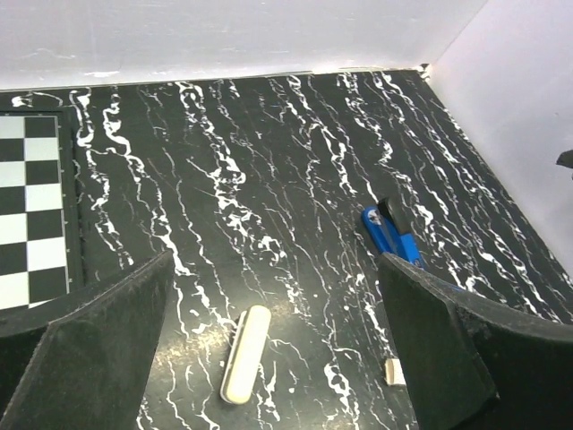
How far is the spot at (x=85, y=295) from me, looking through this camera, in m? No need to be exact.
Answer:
Close to 0.09 m.
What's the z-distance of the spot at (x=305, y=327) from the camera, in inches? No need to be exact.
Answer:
Close to 18 in.
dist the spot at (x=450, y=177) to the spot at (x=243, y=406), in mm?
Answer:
Looks like 584 mm.
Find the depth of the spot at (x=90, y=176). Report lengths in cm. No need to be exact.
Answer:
46 cm.
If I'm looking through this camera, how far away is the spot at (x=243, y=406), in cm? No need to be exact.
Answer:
Around 40 cm.
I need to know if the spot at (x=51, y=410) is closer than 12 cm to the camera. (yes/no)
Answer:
yes
